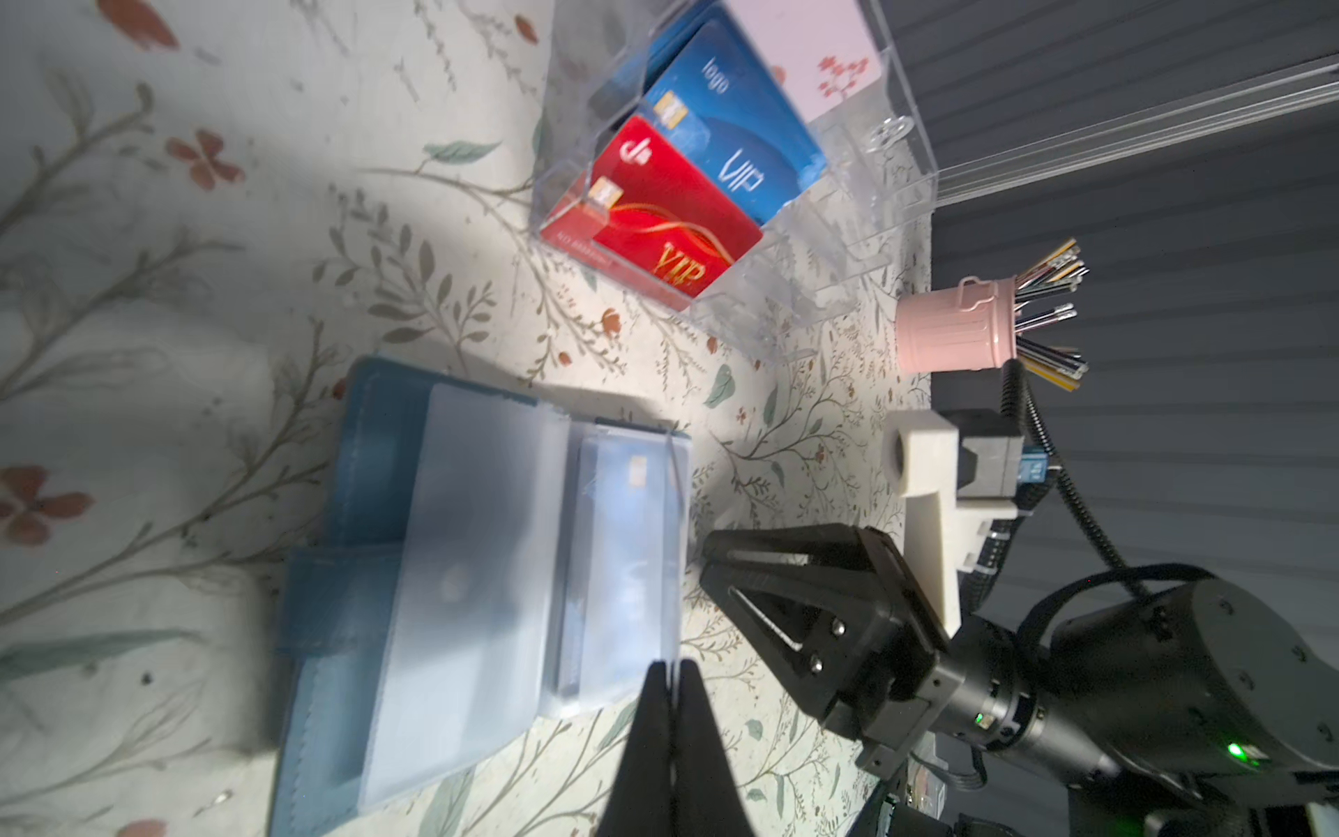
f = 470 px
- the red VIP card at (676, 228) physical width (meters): 0.052
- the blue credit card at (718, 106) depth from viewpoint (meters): 0.164
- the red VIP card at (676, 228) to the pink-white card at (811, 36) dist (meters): 0.078
